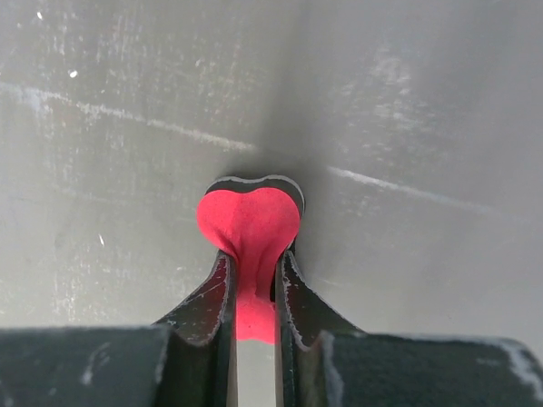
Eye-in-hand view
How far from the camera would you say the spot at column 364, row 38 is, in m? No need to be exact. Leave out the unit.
0.12
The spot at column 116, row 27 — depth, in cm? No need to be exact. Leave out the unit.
13
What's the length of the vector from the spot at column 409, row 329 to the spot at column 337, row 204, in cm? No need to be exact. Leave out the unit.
8
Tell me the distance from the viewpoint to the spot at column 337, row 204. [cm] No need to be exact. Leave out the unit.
15
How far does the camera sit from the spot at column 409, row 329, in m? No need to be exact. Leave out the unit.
0.17
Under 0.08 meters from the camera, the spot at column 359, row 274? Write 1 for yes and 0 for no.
0
